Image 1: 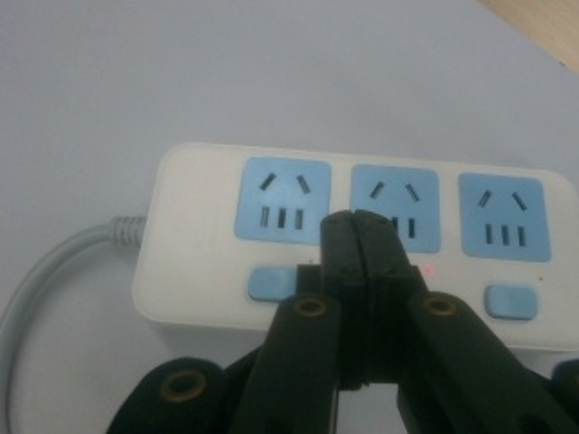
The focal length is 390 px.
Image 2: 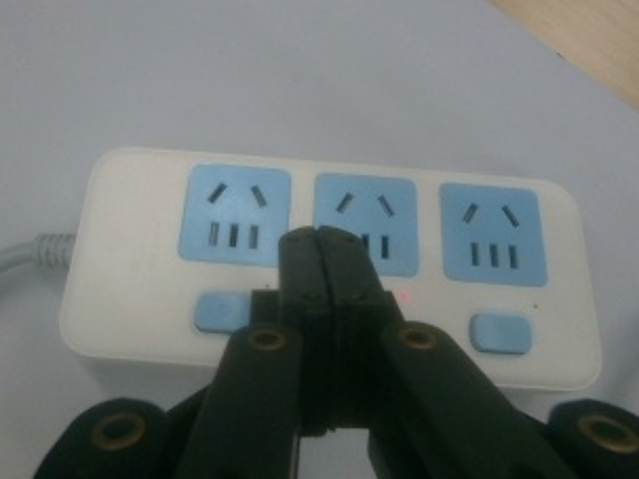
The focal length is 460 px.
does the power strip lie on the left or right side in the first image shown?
Right

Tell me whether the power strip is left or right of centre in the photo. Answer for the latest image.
Right

